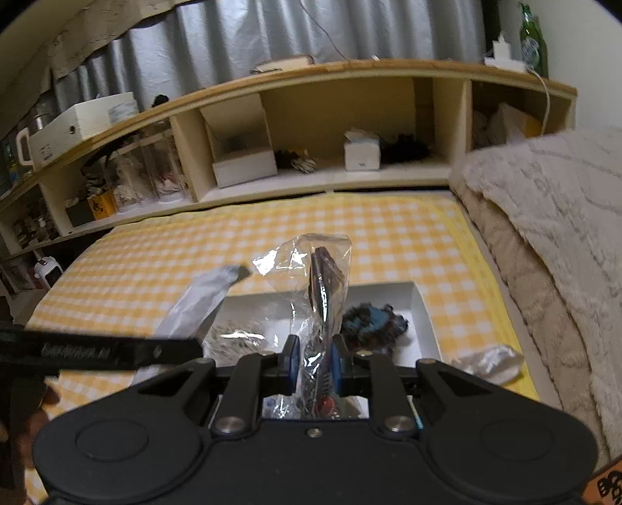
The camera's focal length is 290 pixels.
What's the range from the camera to the spot at (x=336, y=208), in inches? Digits only.
=> 24.8
How far are the spot at (x=224, y=112) and the spot at (x=217, y=144) from each other, in inches? Digits only.
=> 5.0
Which one is closer to the lens, the spot at (x=249, y=301) or the spot at (x=121, y=154), in this image?
=> spot at (x=249, y=301)
Which is nearer in depth, the spot at (x=224, y=112) or the spot at (x=220, y=81)?
=> spot at (x=224, y=112)
distance from camera to the spot at (x=217, y=144), in inches? Digits only.
=> 30.9
How far into the scene is the spot at (x=383, y=79), counting from the camera, in inches? Digits only.
=> 28.2
Q: distance between the spot at (x=383, y=79) and the spot at (x=121, y=154), in inches? Digits only.
=> 33.6
